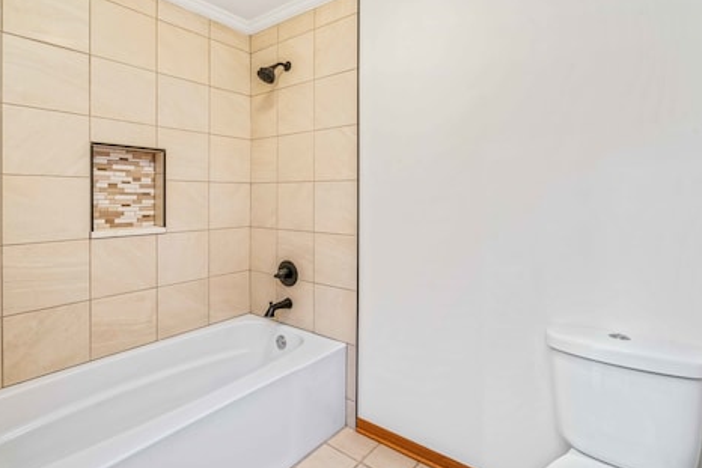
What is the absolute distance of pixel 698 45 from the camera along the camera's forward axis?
3.90ft

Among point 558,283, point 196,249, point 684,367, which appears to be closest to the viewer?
point 684,367

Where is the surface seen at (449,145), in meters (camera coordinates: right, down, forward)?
(0.44, -0.39, 1.69)

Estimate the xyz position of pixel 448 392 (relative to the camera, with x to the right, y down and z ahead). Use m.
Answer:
(0.45, 0.73, 1.72)

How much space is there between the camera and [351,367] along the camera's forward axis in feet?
6.71

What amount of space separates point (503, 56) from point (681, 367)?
4.10 feet

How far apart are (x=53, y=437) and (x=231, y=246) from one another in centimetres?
126

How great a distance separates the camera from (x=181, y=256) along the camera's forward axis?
87.1 inches

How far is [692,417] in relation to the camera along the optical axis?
3.65ft

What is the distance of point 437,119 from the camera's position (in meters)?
1.72

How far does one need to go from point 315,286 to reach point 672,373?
1.60m

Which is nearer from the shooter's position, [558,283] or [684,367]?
[684,367]

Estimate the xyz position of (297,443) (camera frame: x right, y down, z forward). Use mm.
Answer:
(-255, 1003, 1792)

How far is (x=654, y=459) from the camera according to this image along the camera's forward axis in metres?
1.14

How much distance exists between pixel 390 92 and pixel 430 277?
916 millimetres

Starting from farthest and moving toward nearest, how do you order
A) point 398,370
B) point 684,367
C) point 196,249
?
point 196,249
point 398,370
point 684,367

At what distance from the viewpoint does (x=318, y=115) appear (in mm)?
2136

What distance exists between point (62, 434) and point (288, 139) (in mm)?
1830

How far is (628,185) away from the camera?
4.25 ft

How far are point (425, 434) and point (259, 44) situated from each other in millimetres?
2461

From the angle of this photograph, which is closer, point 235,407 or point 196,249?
point 235,407

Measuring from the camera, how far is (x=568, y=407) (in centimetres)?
129
